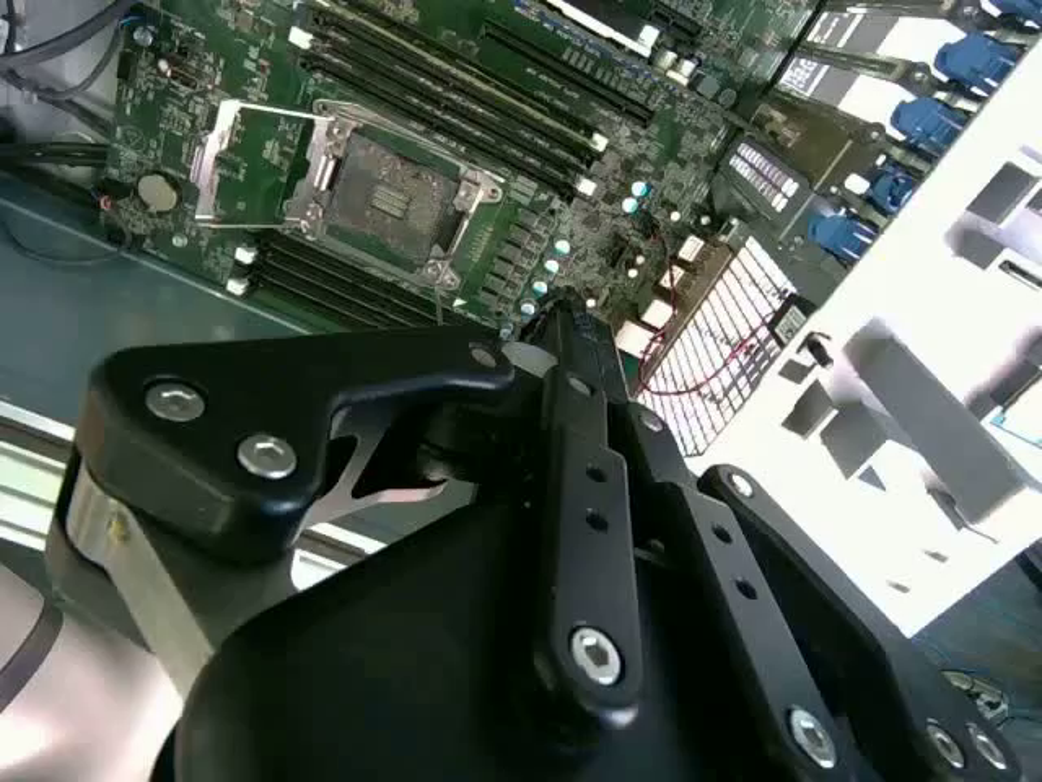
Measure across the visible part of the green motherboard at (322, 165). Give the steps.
Physical span ≈ 31.8 cm
Edge pixels: (108, 165), (715, 165)
Apparent span = 715 - 108 = 607 px
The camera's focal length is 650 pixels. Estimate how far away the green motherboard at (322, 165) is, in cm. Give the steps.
Depth = focal length × physical span / apparent span = 650 × 31.8 / 607 = 34.1 cm
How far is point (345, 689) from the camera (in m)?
0.06
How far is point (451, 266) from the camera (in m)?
0.36
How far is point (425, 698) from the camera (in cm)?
6.2
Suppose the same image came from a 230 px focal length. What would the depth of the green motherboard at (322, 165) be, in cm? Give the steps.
Depth = focal length × physical span / apparent span = 230 × 31.8 / 607 = 12.0 cm
